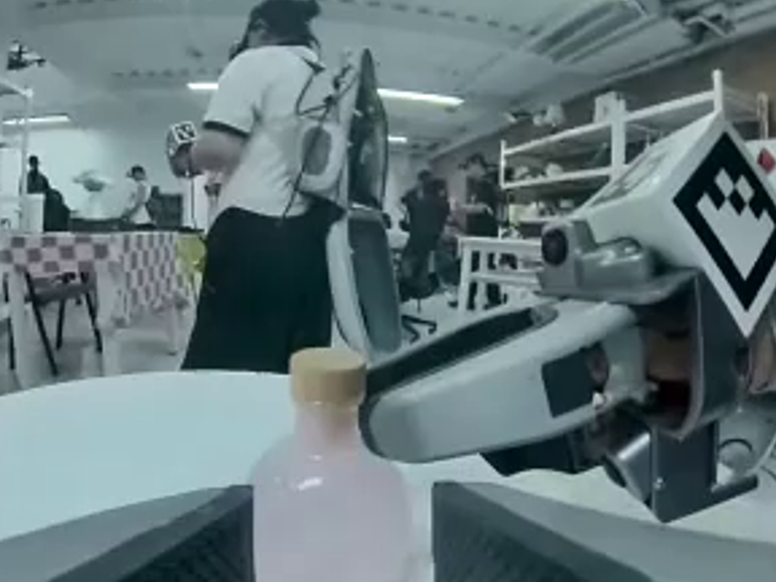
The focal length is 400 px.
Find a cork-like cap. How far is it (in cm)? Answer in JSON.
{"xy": [327, 373], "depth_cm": 14.2}
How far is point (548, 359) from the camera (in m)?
0.13
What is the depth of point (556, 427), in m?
0.13
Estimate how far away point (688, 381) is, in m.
0.13
